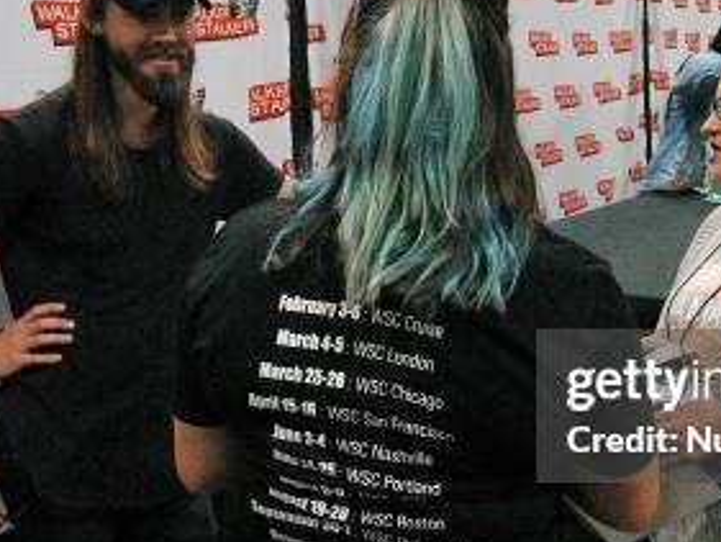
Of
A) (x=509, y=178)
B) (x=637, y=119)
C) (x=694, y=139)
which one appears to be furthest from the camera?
(x=637, y=119)

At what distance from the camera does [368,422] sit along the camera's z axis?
2.91ft

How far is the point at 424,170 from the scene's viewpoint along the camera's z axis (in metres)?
0.85

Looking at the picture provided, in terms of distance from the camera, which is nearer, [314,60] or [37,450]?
[37,450]

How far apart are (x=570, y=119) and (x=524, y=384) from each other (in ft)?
11.2

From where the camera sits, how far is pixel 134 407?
1.65m

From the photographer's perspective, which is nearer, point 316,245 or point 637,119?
point 316,245

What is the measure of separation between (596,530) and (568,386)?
39cm

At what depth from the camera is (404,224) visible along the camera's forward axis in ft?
2.80

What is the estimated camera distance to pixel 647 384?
90 cm

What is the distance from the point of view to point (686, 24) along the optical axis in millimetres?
5242

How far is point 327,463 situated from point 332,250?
0.19 m

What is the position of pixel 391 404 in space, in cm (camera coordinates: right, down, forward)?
(3, 11, 88)

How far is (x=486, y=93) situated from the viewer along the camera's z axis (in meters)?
0.86

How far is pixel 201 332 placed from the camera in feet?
3.10

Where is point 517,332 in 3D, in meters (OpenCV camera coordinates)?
(0.13, 0.05, 0.85)

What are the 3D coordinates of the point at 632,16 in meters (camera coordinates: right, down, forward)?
(1.22, -1.14, 4.57)

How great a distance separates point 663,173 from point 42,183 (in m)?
2.85

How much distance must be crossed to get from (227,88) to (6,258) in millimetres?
831

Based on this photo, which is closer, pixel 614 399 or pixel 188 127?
pixel 614 399

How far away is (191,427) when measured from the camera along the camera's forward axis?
102 cm

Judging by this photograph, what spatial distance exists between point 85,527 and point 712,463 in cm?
96

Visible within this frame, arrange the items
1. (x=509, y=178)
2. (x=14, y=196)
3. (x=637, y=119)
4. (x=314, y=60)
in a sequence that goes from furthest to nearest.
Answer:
(x=637, y=119)
(x=314, y=60)
(x=14, y=196)
(x=509, y=178)
